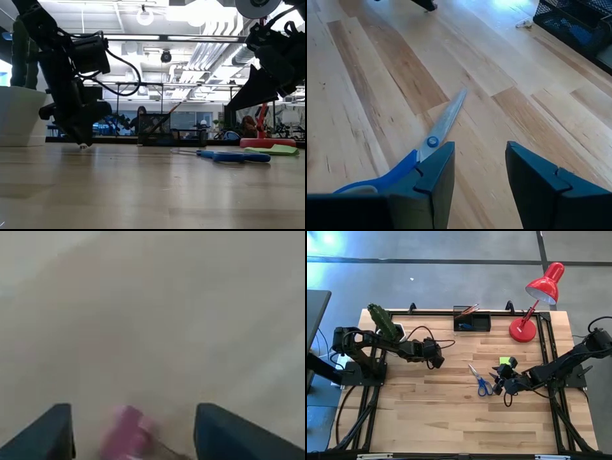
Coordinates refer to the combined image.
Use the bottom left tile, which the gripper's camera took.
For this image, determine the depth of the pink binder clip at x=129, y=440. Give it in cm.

About 11.5 cm.

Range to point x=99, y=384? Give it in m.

About 0.118 m.

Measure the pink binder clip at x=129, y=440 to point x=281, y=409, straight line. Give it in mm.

About 41 mm.

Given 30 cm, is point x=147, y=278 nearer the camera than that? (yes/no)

Yes.

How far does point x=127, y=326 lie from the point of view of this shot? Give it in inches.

About 4.8 in.

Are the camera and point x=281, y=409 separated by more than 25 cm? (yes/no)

No.

